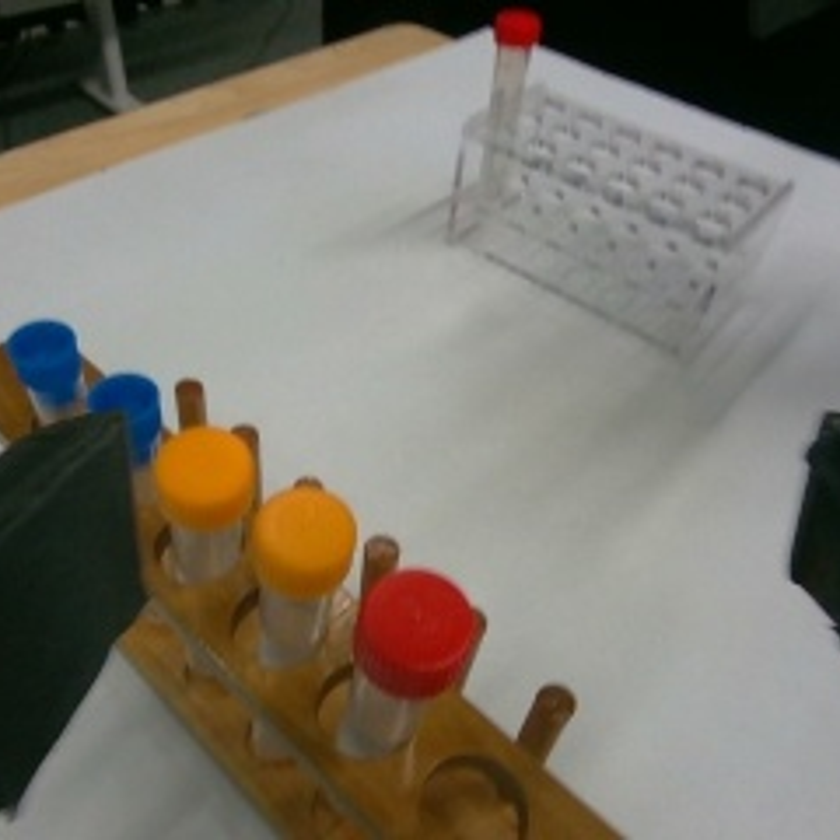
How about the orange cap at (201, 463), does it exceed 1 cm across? Yes.
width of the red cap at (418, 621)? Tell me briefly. Maybe 1.9 cm.
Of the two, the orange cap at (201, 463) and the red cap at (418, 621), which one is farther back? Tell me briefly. The orange cap is the farther one.
